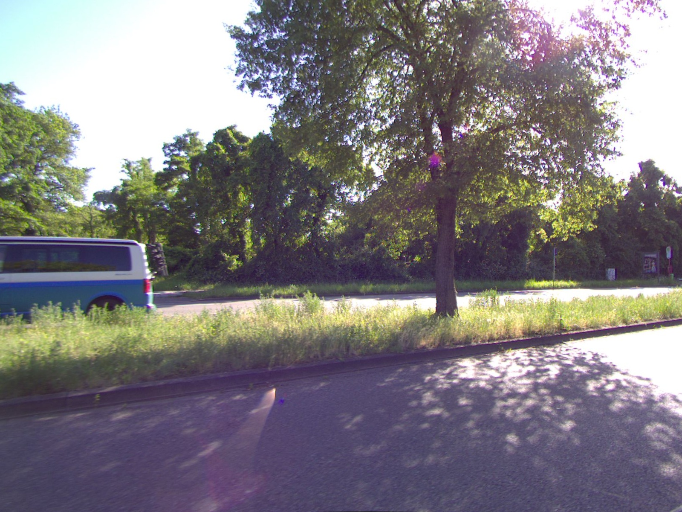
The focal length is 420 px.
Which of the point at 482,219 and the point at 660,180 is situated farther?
the point at 660,180

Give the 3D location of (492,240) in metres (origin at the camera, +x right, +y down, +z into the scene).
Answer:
(14.38, -1.36, 38.87)

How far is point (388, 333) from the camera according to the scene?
6833mm

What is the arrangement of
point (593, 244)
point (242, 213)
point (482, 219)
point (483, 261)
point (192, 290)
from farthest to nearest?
point (593, 244) → point (483, 261) → point (242, 213) → point (192, 290) → point (482, 219)

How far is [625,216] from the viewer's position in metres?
48.1

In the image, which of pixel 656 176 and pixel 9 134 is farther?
pixel 656 176

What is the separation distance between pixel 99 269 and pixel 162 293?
1.35m

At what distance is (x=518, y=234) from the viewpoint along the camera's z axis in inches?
1621

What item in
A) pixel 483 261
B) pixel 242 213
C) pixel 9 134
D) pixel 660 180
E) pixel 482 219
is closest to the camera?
pixel 482 219

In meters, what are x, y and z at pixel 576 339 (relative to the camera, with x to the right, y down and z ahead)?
(4.51, 1.53, 7.73)

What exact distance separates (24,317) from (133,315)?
2.37 metres

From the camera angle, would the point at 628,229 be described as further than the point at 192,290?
Yes

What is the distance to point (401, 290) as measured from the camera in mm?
24575

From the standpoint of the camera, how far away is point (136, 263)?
391 inches

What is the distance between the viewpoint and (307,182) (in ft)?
91.8

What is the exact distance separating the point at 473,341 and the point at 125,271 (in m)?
7.67

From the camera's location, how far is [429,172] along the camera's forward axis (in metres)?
8.93

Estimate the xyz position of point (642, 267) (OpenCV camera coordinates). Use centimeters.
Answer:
(2884, 103, 3830)

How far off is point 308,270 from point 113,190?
35.3m

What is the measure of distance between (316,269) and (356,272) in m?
3.06

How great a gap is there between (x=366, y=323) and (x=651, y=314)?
766 centimetres

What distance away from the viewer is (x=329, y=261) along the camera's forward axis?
30242 mm

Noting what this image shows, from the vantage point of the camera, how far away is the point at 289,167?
95.9 ft
